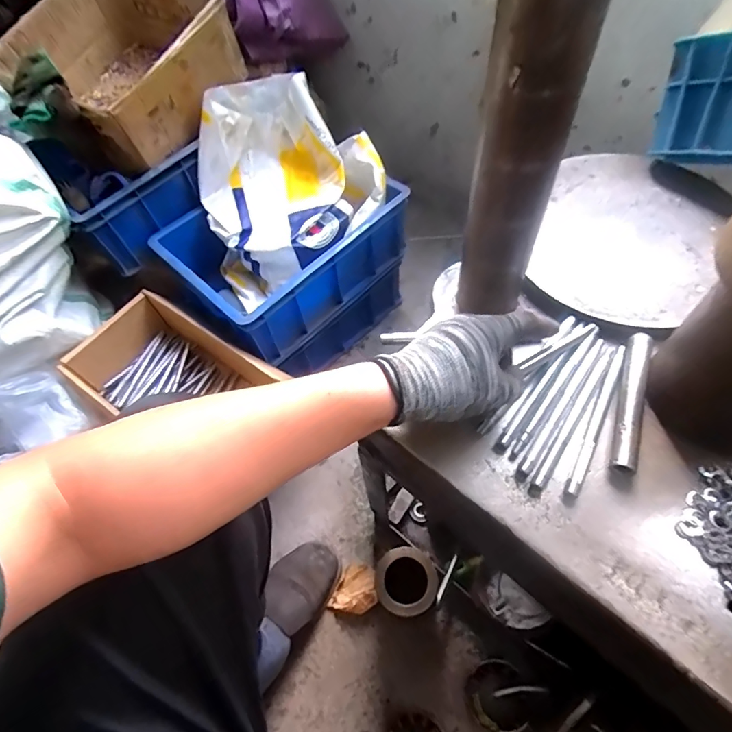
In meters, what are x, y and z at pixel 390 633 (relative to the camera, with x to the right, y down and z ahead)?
(0.038, 0.418, 0.729)

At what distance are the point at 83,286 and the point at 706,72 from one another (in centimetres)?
102.2

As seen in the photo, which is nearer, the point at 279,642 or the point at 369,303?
the point at 279,642

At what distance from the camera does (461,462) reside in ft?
1.386

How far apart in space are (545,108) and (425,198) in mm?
982

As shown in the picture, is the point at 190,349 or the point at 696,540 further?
the point at 190,349

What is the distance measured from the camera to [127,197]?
76.2 centimetres

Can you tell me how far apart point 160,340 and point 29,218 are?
278mm

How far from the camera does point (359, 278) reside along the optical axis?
87.8 cm

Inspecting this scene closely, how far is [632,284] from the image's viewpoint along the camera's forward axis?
1.578 feet

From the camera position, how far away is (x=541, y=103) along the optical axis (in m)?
0.303

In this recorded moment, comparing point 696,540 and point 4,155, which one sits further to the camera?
point 4,155

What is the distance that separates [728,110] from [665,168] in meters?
0.089

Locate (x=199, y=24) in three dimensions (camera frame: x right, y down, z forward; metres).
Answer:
(-0.258, -0.530, 0.725)

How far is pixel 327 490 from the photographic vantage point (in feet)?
2.813

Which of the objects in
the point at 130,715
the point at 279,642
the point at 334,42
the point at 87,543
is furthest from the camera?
the point at 334,42

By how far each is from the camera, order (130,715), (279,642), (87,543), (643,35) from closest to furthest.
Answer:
(87,543), (130,715), (279,642), (643,35)

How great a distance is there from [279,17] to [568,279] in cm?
76.9

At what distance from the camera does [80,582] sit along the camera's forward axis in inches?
12.66

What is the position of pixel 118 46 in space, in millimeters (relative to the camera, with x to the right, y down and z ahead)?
(-457, -589, 861)

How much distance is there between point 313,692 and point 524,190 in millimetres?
743

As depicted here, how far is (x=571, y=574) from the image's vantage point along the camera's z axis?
365mm

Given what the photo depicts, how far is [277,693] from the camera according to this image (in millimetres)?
707
